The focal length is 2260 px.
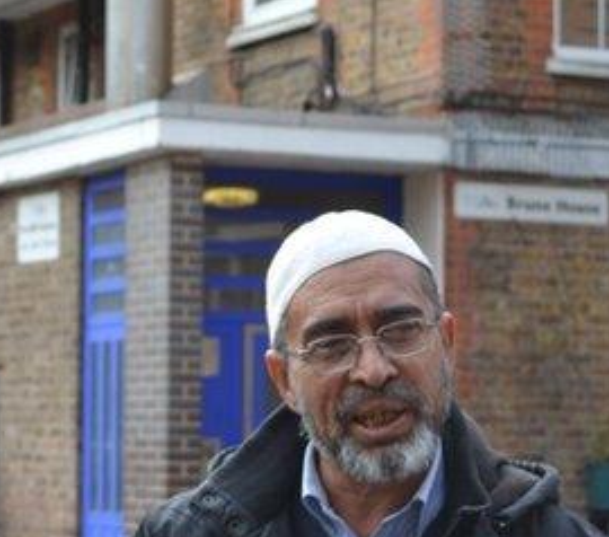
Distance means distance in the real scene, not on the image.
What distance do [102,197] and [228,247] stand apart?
104cm

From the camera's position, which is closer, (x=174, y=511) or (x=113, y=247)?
(x=174, y=511)

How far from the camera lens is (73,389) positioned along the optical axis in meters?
17.0

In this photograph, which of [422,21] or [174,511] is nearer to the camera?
[174,511]

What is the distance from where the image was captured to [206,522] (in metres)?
3.62

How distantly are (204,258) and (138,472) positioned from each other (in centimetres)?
160

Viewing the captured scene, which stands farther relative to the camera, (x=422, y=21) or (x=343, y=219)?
(x=422, y=21)

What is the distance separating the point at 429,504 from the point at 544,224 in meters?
12.6

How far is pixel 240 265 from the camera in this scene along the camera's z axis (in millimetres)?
16393

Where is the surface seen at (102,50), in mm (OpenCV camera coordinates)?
(-2116, -2279, 23719)

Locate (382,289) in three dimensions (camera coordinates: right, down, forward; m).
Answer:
(0.13, 0.04, 3.68)

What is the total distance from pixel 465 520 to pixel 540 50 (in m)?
13.0

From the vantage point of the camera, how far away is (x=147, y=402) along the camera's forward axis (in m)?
15.8

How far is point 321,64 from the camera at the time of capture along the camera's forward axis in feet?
55.7

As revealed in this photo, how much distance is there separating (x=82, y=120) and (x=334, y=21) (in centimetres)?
211

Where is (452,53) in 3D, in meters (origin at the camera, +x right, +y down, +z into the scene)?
(1.03, -1.50, 15.93)

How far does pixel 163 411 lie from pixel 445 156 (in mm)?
2620

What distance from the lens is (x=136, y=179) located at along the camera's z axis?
15.9m

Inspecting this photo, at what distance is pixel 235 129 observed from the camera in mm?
15266

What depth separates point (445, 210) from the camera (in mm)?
15748

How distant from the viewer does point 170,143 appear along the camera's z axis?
15171 mm
